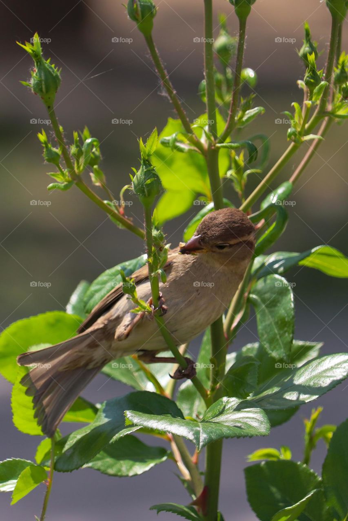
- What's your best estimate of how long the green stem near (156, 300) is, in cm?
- 8.7 centimetres.
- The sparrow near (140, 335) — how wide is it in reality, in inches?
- 1.9 inches.
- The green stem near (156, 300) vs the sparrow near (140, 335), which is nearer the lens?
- The green stem.
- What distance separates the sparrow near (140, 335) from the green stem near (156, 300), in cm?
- 12.0 centimetres.
